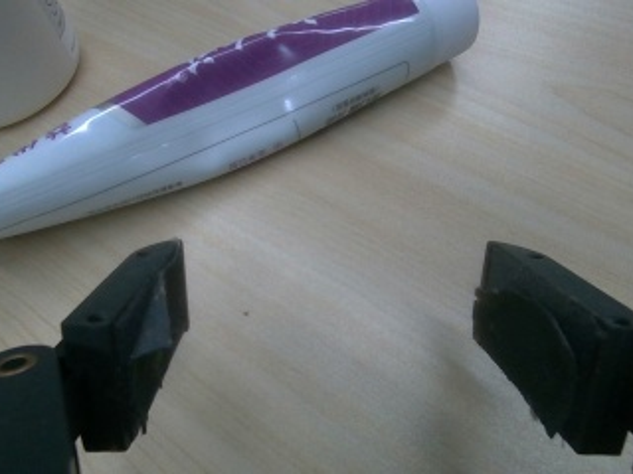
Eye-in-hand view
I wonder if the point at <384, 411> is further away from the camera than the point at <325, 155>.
no
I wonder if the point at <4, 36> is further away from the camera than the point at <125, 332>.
yes
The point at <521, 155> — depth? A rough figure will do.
154 mm
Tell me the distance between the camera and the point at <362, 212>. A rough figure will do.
145 mm
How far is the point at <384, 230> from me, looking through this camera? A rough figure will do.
141 mm
